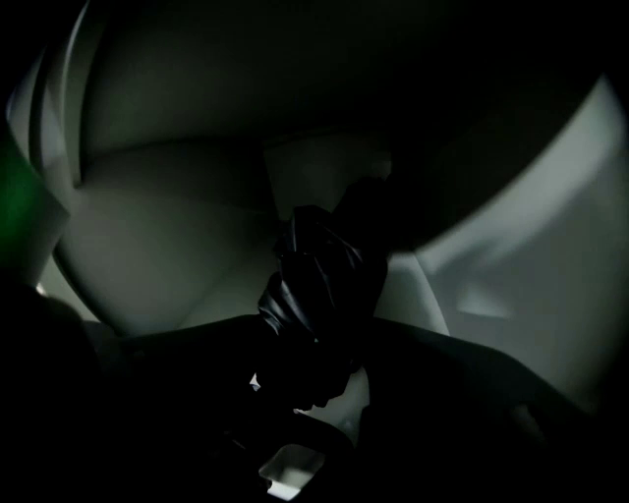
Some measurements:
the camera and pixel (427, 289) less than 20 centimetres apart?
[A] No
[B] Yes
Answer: [B]
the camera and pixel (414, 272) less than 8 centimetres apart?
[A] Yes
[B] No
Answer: [B]
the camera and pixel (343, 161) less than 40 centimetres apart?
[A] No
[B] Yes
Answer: [B]
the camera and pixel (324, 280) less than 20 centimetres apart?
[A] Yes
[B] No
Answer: [A]
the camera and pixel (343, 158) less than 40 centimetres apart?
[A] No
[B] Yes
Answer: [B]
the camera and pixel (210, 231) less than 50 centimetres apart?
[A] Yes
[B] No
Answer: [A]
